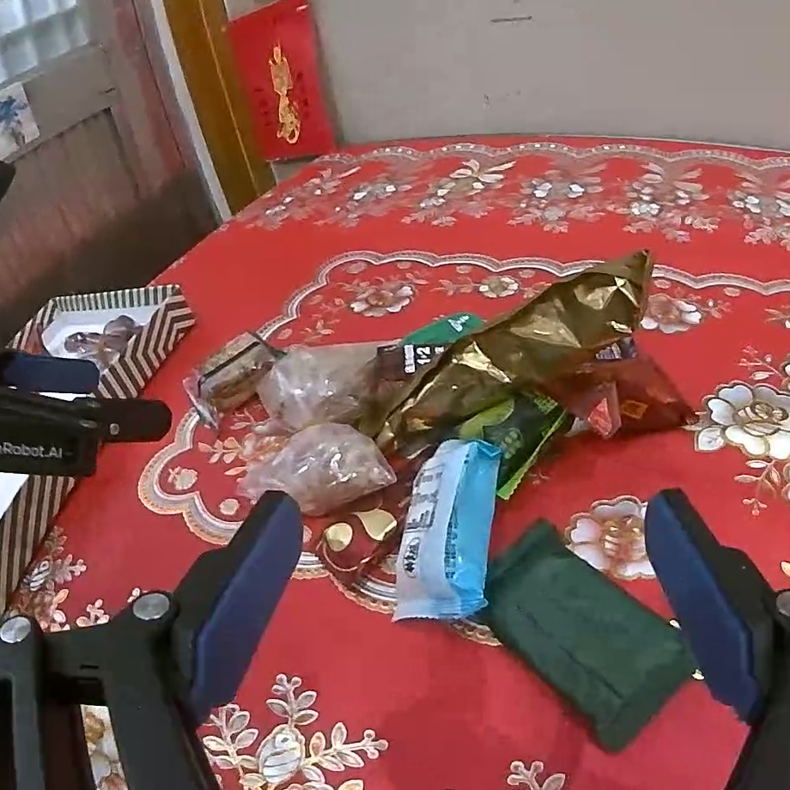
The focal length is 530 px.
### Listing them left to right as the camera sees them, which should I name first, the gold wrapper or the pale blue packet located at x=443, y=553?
The pale blue packet.

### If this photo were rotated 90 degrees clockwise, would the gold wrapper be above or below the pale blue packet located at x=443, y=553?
Below.

